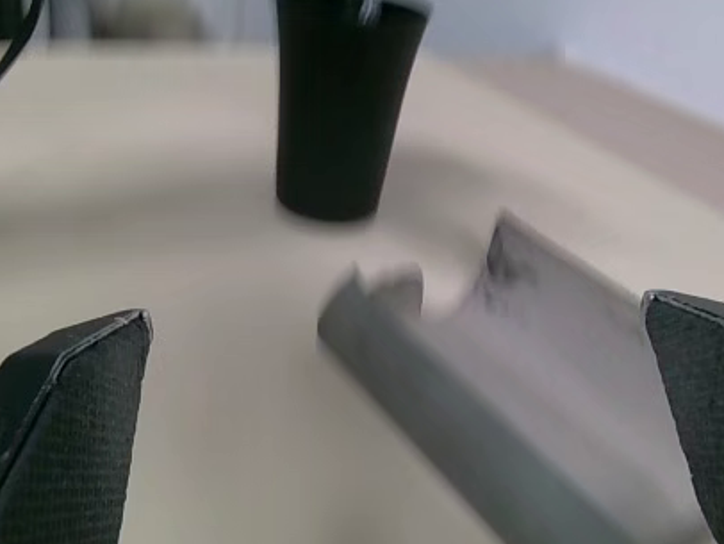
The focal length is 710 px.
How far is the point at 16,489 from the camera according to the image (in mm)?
60

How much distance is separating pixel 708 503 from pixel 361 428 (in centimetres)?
18.3

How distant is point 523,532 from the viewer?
223mm

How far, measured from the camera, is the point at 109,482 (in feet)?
0.267

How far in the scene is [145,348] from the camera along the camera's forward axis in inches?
3.88

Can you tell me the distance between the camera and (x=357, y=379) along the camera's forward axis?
0.283 meters

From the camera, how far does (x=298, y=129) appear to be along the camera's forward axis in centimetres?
37.2

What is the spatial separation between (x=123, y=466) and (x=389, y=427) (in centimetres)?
18.2

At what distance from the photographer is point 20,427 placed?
6.3 cm

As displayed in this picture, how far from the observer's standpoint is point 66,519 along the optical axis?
0.068m

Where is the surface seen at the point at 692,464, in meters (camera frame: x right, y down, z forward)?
(0.041, 0.024, 0.090)

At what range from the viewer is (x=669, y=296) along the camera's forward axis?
0.099m

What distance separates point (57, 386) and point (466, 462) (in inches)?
7.73

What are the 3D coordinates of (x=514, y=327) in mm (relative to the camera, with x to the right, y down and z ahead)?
(70, 26, 330)

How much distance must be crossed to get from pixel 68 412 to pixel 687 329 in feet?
0.248

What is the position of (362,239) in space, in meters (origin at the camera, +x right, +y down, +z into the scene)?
(0.000, -0.017, 0.390)

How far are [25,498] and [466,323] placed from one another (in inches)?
10.94
